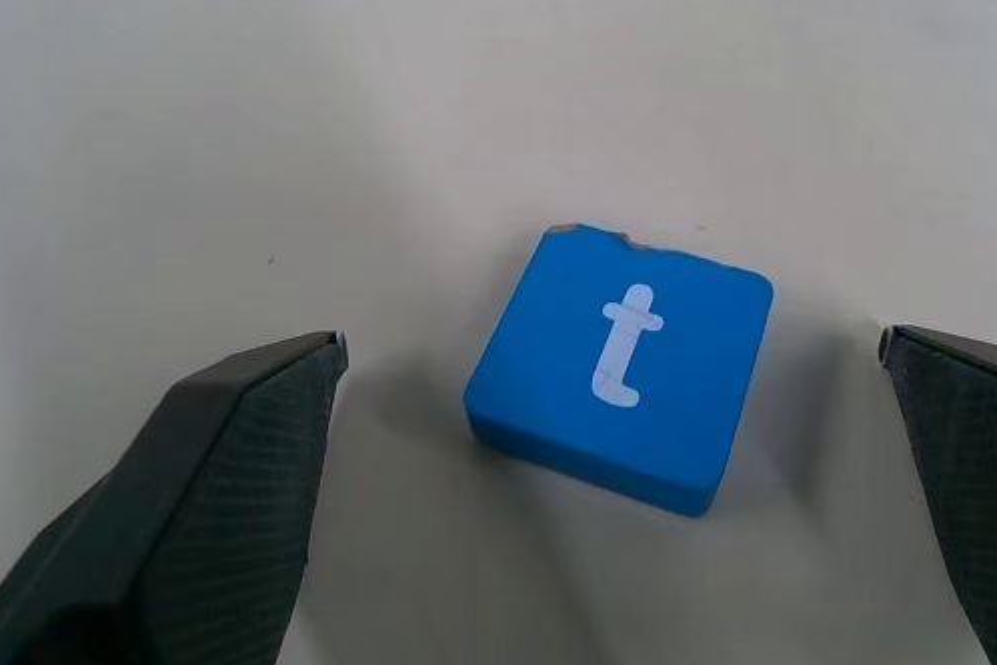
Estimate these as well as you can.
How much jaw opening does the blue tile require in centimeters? approximately 3.0cm
